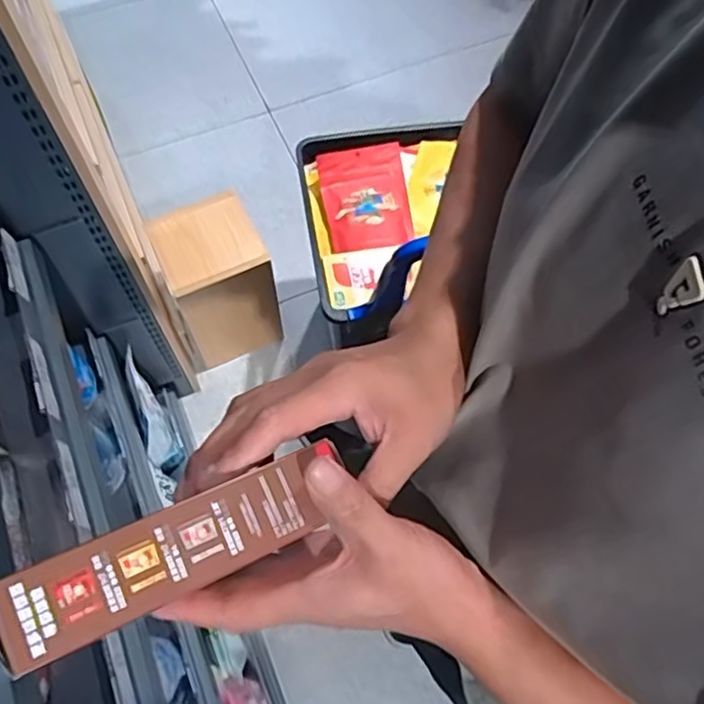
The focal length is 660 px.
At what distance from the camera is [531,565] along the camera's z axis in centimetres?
31.4

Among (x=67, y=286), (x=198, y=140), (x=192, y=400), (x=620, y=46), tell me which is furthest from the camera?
(x=198, y=140)

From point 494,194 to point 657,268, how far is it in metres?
0.184

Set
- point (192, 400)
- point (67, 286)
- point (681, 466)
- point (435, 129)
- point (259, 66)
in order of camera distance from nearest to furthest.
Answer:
point (681, 466), point (67, 286), point (435, 129), point (192, 400), point (259, 66)

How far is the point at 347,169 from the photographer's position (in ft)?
3.780

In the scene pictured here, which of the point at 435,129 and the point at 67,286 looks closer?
the point at 67,286

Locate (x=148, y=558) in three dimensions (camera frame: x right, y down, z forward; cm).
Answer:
(-8.5, 8.6, 27.5)

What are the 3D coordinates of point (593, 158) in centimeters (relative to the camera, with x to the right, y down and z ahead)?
(10.2, -8.2, 27.9)

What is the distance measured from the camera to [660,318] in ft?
0.836

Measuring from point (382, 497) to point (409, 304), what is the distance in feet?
0.423

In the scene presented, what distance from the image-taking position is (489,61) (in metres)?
1.961

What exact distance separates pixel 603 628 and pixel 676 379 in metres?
0.115

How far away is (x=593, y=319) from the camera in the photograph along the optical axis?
292 mm

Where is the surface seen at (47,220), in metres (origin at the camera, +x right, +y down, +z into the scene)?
(-0.414, -0.179, 0.898)

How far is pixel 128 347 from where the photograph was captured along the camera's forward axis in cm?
123.1

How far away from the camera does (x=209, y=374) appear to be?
158.6 cm

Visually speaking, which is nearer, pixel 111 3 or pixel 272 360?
pixel 272 360

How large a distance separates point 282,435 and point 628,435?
0.153m

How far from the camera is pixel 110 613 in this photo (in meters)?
0.262

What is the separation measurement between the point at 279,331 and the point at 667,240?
54.62 inches

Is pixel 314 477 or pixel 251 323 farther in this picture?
pixel 251 323

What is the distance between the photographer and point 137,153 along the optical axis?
183.6cm

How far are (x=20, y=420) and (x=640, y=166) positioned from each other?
0.726 m
